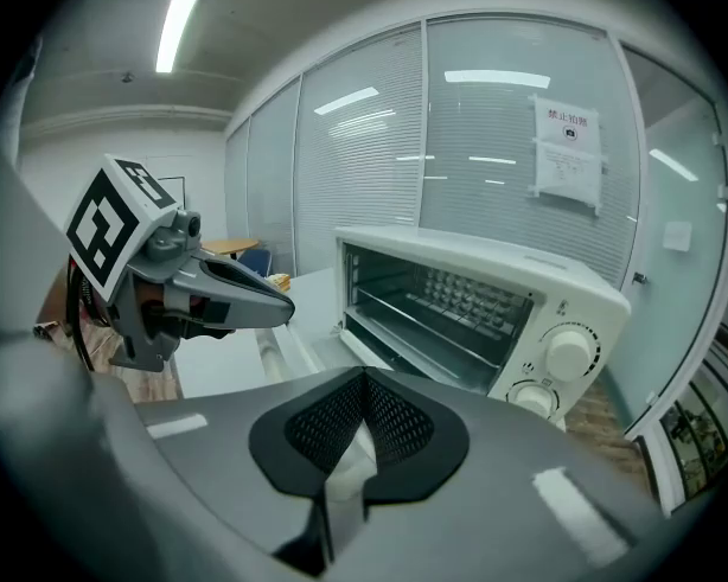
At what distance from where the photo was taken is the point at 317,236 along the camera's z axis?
4.238ft

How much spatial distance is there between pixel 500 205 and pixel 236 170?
9.814 ft

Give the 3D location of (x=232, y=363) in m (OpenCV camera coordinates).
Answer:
(-0.295, 0.166, 0.339)

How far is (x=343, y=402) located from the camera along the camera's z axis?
0.08 metres

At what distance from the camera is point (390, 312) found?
0.42 meters

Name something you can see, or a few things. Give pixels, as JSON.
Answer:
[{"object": "wire rack", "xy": [444, 309]}]

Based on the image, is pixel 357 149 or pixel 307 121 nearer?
pixel 357 149

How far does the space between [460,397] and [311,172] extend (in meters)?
1.48

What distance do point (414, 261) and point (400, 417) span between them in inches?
6.91

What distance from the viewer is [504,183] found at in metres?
0.56

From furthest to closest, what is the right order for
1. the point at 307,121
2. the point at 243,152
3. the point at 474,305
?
the point at 243,152
the point at 307,121
the point at 474,305

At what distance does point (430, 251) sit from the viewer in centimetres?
18.3

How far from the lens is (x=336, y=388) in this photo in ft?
0.26

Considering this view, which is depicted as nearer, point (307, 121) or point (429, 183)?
point (429, 183)

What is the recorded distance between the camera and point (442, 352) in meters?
0.29

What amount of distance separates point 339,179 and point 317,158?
29.8cm

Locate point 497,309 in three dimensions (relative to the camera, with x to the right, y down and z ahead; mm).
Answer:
(295, 46, 340)

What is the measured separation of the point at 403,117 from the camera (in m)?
0.68
